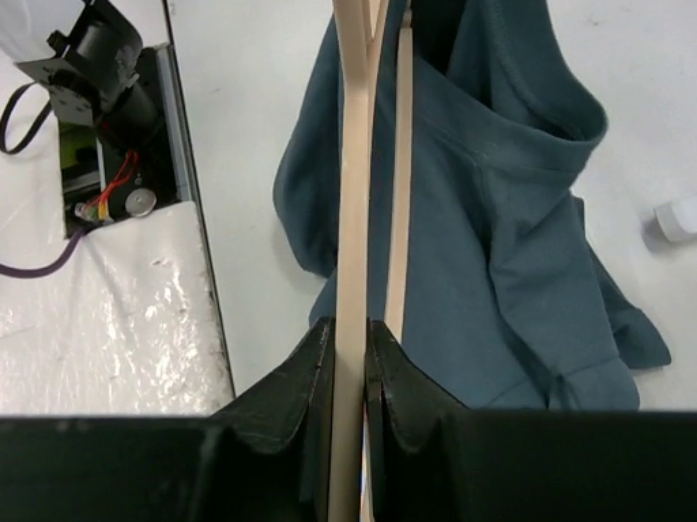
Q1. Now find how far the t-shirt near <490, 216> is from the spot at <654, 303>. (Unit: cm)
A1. 17.8 cm

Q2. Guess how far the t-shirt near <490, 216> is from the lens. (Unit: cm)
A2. 33.8 cm

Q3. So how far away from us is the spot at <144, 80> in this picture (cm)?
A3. 56.1 cm

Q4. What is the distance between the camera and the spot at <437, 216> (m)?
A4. 0.348 m

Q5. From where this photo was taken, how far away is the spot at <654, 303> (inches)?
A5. 16.4 in

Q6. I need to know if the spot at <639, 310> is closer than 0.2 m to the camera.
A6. no

